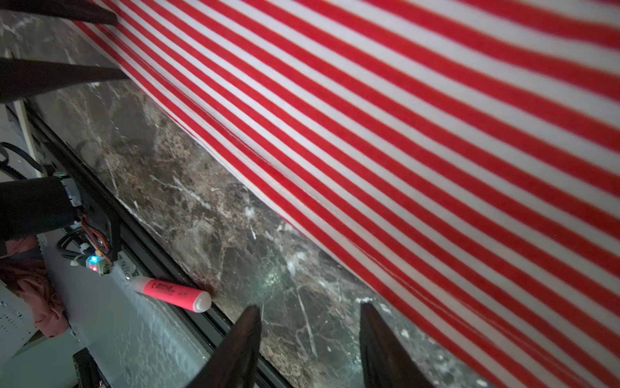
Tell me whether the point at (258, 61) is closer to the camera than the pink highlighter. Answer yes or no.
yes
